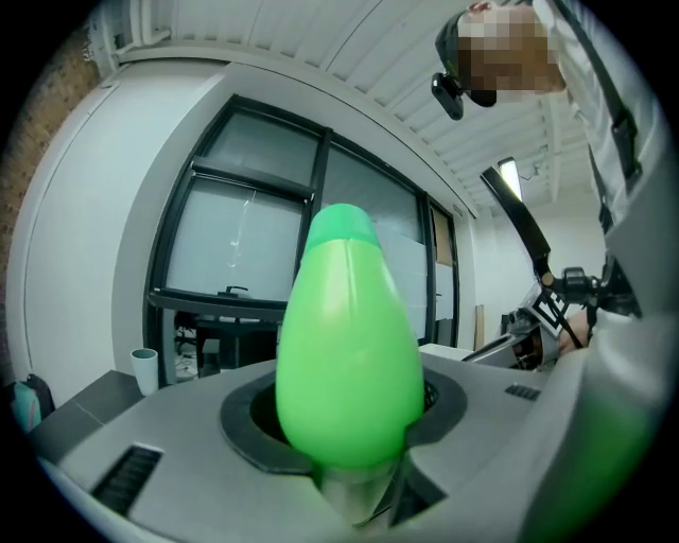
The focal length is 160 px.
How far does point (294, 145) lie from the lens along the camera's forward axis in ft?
3.814

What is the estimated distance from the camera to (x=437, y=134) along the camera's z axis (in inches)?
52.51

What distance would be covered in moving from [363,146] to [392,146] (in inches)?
12.07

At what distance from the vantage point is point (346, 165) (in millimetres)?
1425

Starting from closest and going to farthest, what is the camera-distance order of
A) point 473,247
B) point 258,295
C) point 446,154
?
point 258,295 < point 446,154 < point 473,247

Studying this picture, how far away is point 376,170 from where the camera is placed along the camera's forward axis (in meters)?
1.656

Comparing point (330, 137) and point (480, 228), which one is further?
point (480, 228)

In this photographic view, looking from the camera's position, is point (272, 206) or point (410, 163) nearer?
point (272, 206)

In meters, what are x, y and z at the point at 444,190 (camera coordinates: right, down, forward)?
(1.503, -1.144, 1.955)

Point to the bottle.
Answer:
[348, 340]

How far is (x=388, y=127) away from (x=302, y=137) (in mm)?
827

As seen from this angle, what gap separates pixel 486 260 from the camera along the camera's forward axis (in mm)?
2333

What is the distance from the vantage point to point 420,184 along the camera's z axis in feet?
6.244

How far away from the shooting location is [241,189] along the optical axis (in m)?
0.889

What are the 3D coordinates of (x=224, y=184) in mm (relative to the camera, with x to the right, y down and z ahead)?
(-750, -549, 827)

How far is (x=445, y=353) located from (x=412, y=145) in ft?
7.233

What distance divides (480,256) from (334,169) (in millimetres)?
2845

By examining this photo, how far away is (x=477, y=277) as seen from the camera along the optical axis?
2.143m
